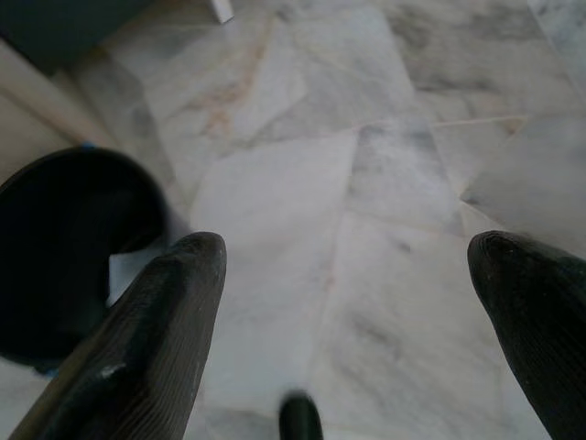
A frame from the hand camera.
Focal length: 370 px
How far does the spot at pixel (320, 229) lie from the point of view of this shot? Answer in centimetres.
72.4 centimetres
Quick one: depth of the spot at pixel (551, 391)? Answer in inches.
2.7 inches
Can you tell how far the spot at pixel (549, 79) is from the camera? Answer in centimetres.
84.6 centimetres
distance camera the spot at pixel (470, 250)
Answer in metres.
0.102 metres
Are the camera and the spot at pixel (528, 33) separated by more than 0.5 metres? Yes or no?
yes
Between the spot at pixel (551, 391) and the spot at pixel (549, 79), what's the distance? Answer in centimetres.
101.2 centimetres
